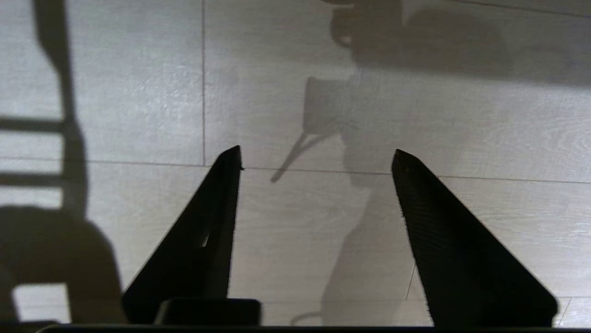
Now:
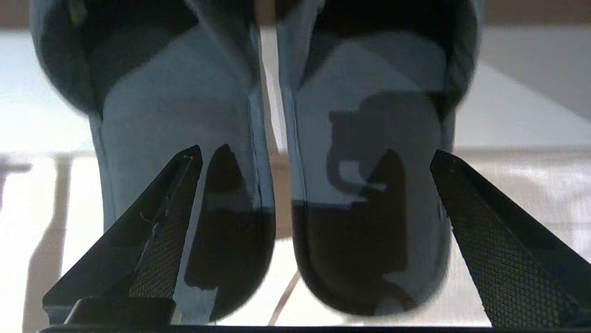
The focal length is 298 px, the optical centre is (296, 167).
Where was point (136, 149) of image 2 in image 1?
out of view
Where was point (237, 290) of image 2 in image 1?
out of view
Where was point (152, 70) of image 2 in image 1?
out of view
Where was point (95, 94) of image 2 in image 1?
out of view
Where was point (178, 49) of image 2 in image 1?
out of view
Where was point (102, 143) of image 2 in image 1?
out of view
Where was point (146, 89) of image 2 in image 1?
out of view
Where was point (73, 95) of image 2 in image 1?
out of view
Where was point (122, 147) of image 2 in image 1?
out of view
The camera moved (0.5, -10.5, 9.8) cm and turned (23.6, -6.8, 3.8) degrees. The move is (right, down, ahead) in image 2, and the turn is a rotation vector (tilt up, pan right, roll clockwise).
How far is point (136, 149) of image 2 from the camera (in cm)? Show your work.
Same point in image 1: out of view, so can't triangulate
Estimated depth ≈ 12.9 cm
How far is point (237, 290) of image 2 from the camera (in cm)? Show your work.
Same point in image 1: out of view, so can't triangulate
Estimated depth ≈ 13.4 cm
